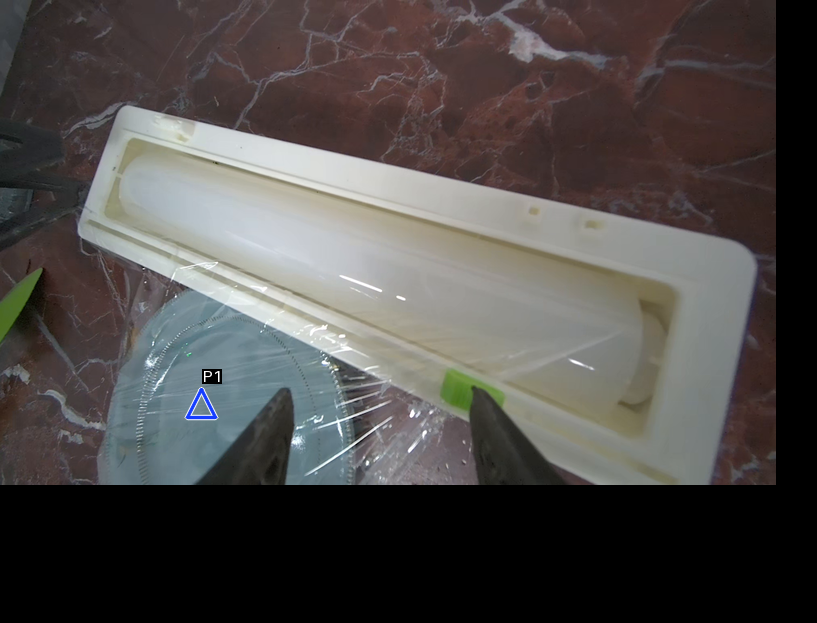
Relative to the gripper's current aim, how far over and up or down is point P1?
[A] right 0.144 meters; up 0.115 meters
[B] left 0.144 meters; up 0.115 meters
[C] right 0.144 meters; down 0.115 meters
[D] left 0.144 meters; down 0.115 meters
D
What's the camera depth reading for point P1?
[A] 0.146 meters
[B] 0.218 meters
B
